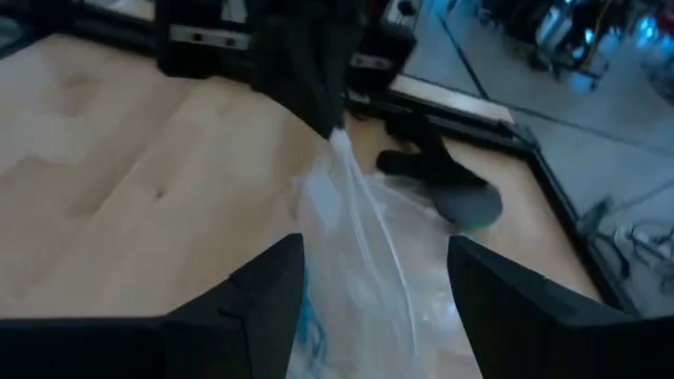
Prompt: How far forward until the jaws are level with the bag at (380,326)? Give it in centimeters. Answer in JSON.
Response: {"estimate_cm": 13.2}

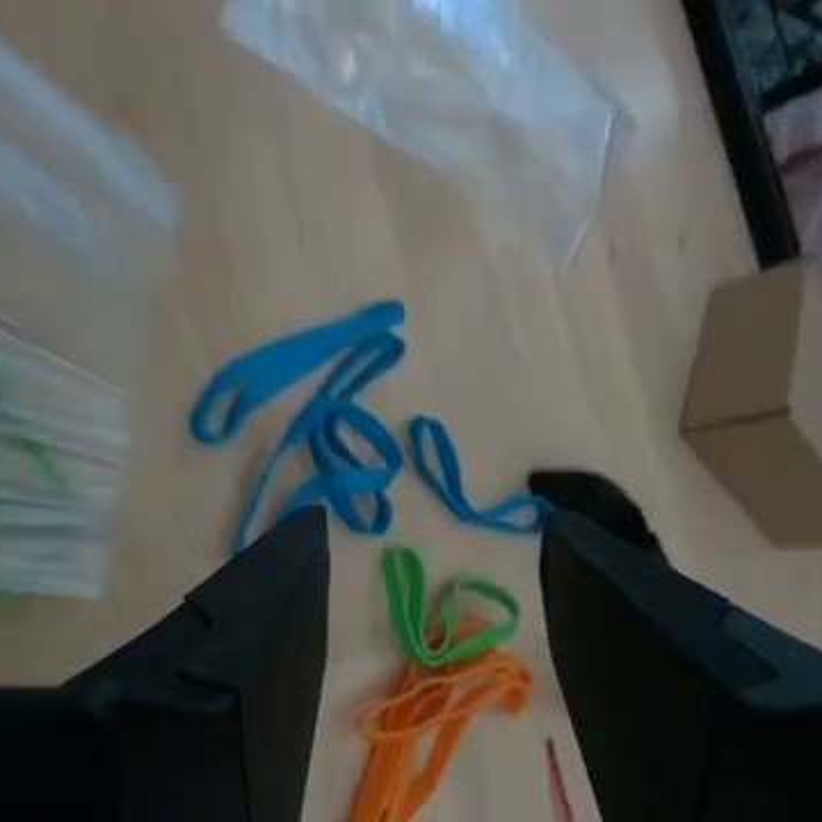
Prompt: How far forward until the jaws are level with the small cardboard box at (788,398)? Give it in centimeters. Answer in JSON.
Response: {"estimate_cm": 21.0}

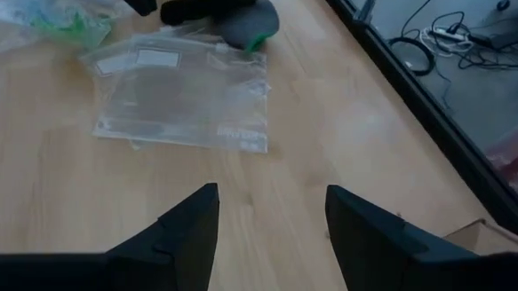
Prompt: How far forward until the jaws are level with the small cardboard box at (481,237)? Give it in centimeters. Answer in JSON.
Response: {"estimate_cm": 6.6}

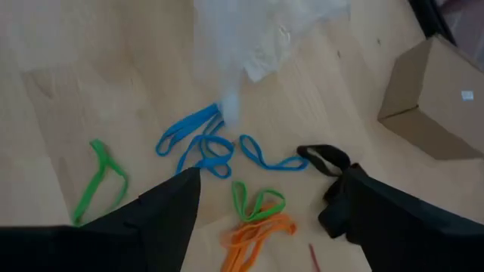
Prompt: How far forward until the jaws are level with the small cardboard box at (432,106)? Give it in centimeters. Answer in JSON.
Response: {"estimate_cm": 15.6}

